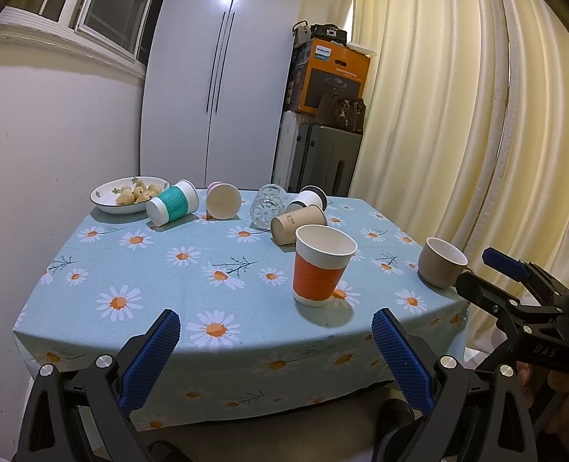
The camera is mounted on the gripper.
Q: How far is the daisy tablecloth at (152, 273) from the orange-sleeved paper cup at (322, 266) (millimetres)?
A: Roughly 238 millimetres.
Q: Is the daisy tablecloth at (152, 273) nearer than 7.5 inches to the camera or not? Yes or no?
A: No.
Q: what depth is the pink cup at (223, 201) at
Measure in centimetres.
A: Roughly 48.2 centimetres.
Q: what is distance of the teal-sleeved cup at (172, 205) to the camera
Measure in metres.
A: Roughly 0.419 metres.
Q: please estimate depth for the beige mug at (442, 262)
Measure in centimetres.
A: Roughly 36.5 centimetres.
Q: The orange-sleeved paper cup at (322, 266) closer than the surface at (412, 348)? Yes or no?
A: No.
